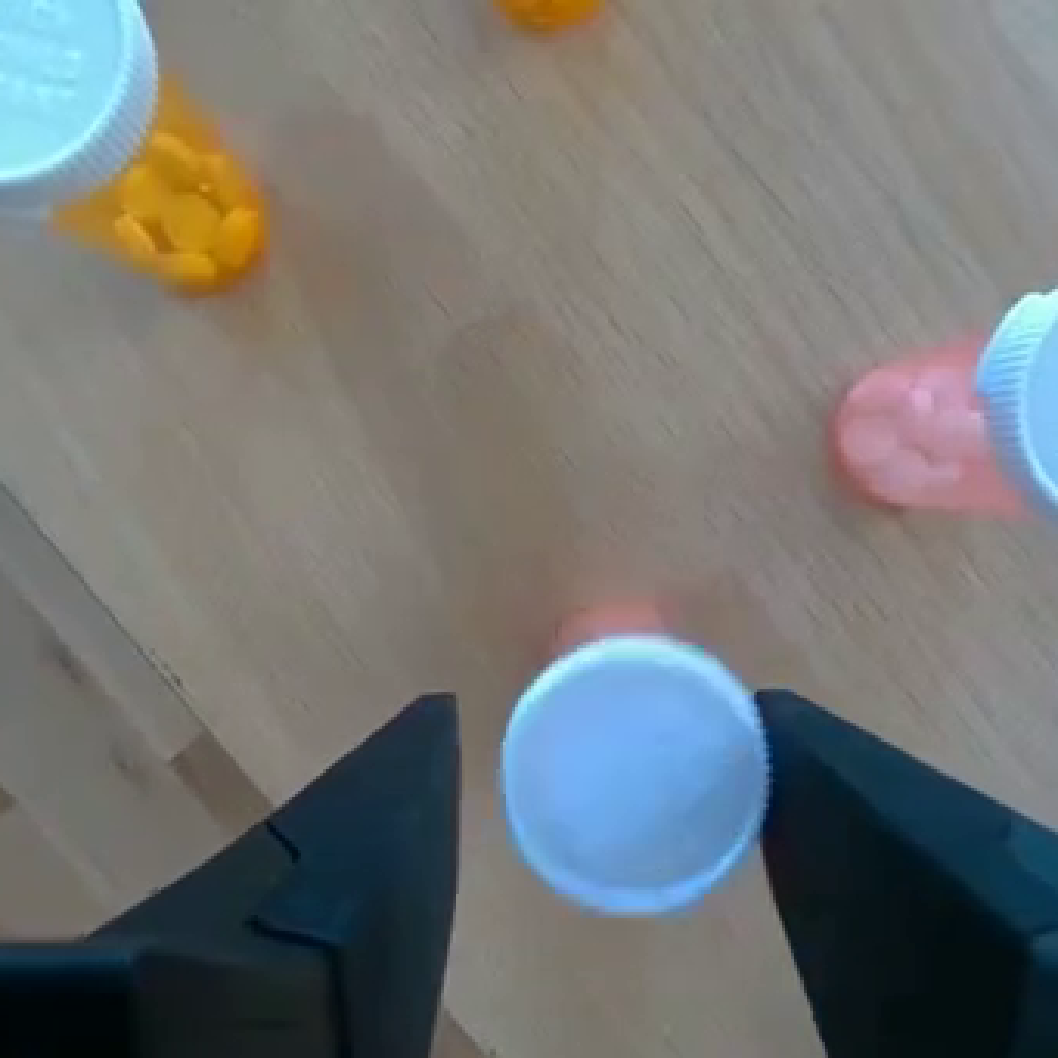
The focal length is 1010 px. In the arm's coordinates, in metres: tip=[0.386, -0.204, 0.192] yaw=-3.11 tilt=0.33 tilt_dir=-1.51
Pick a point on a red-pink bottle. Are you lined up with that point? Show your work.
Red-pink bottle: pixel (631, 771)
Going straight down, the gripper lands at: (623, 729)
Error right in the picture ≈ 0.000 m
Error up in the picture ≈ -0.002 m
Picture right, in the arm's axes = (cos(yaw), sin(yaw)) = (cos(-3.11), sin(-3.11)) = (-1.000, -0.032)
Picture up, in the arm's axes = (-sin(yaw), cos(yaw)) = (0.032, -1.000)
Move = error right × picture right + error up × picture up = 0.000 × (-1.000, -0.032) + (-0.002) × (0.032, -1.000) = (0.000, 0.002) m
Target = tip + move = (0.386, -0.204) + (0.000, 0.002) = (0.386, -0.202) m
Distance to move = √(0.000² + 0.002²) = 0.002 m
Lined up (within 0.02 m)? 0.002 < 0.02, so yes
